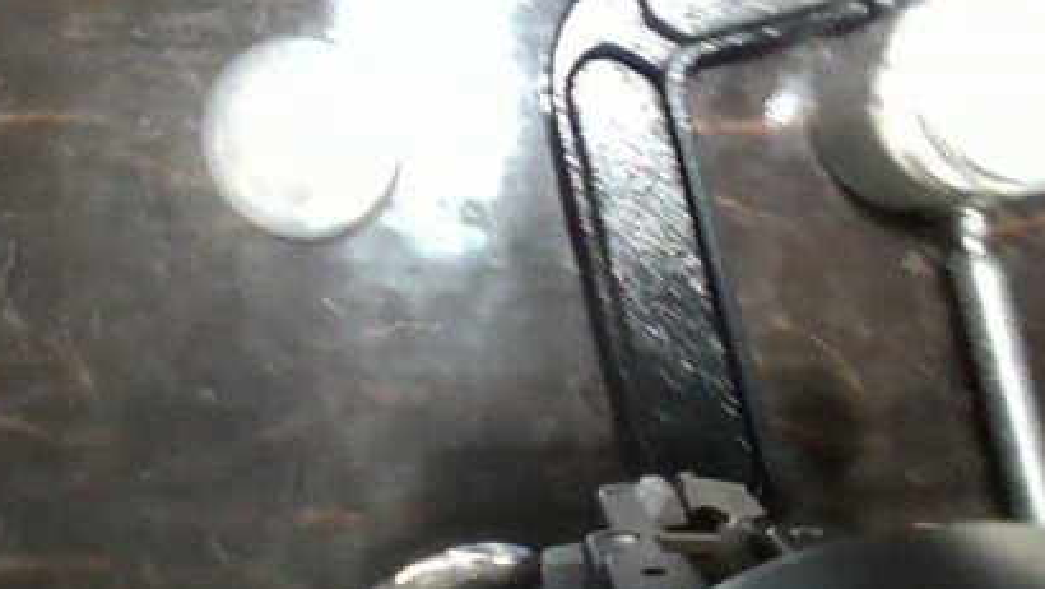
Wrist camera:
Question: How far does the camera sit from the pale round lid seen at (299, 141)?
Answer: 37.2 cm

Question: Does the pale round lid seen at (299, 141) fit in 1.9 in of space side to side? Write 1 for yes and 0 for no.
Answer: 0

